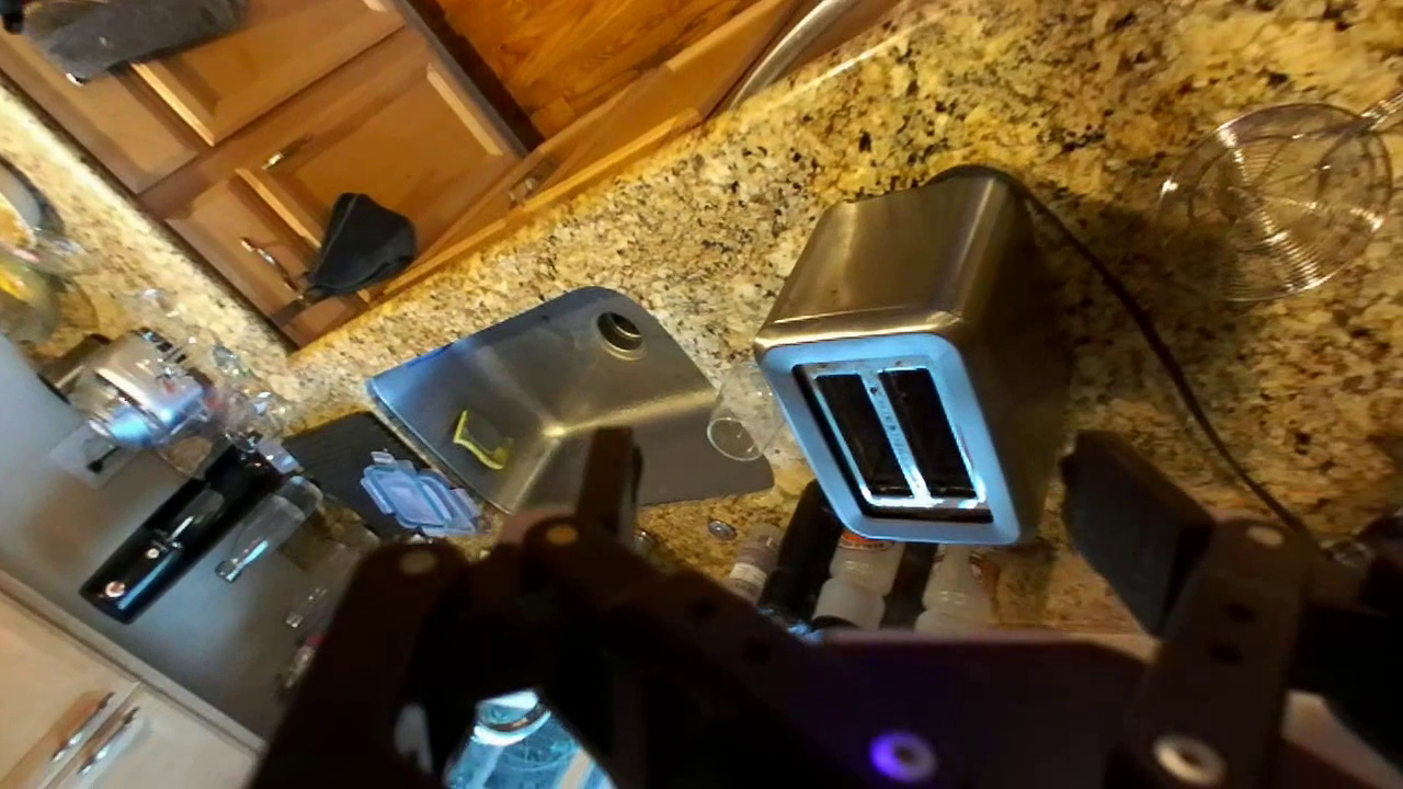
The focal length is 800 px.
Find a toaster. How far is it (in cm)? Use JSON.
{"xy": [921, 340], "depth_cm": 55.7}
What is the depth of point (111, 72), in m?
1.519
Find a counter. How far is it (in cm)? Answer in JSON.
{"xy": [1052, 88], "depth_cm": 59.9}
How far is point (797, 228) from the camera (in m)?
0.781
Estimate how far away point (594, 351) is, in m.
1.521
